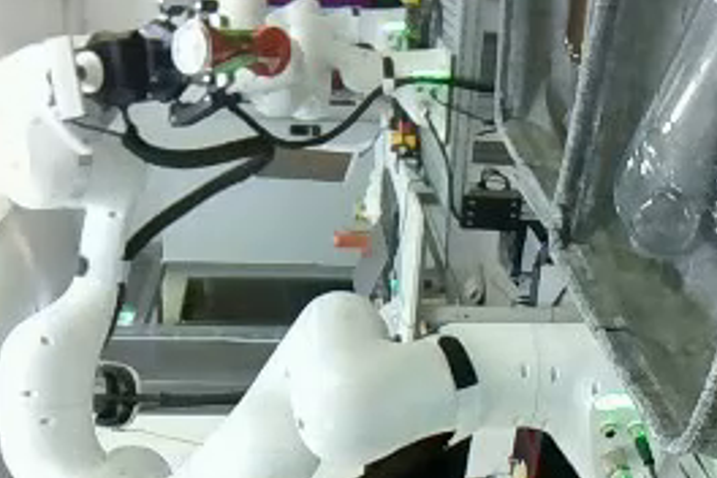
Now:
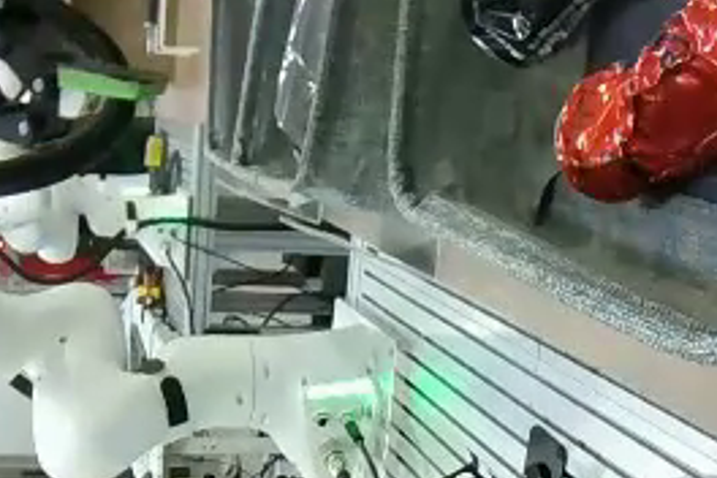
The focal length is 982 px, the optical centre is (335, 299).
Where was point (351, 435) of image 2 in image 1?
[641, 454]
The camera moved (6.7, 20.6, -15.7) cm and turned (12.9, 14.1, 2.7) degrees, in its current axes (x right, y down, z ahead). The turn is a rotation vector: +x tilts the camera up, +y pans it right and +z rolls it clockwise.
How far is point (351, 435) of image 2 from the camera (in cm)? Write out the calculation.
Same point in image 1: (641, 454)
Lens distortion: too large to triangulate
Depth by eye ≈ 110.8 cm
